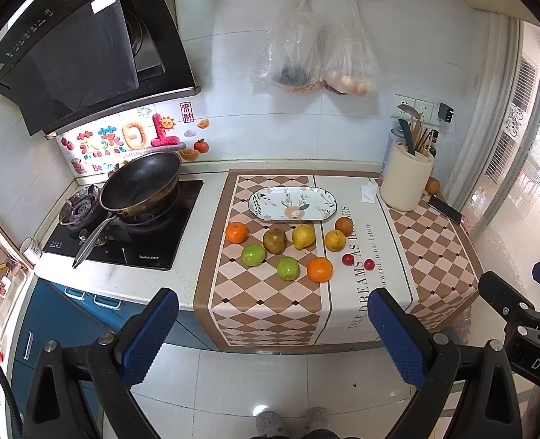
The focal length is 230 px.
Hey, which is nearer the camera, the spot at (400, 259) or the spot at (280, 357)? The spot at (400, 259).
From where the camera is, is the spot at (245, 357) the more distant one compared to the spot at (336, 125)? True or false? True.
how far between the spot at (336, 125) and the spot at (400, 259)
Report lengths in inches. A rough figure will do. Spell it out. Twenty inches.
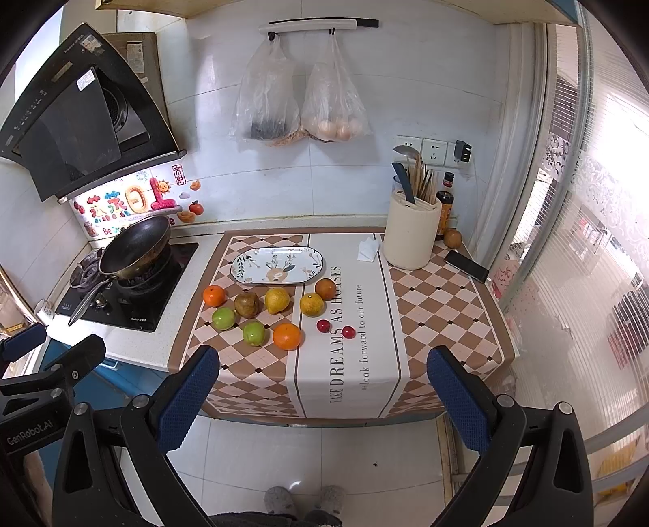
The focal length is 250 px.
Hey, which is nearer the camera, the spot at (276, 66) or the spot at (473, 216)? The spot at (276, 66).
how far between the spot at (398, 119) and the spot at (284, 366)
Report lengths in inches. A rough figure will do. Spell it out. Twenty-nine inches.
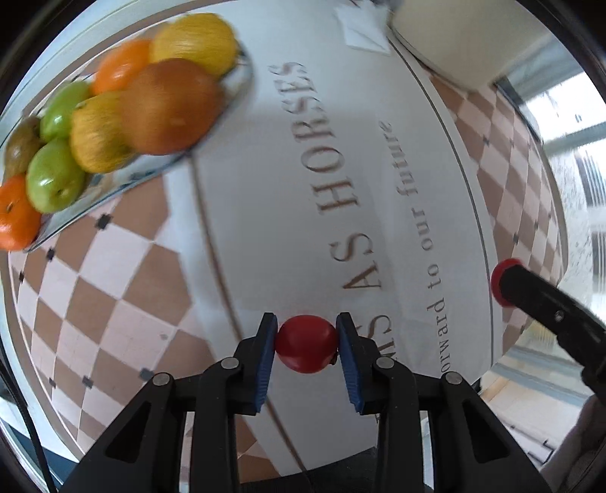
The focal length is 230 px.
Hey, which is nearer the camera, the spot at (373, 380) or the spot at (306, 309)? The spot at (373, 380).
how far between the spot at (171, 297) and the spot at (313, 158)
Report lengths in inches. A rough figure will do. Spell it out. Five inches.
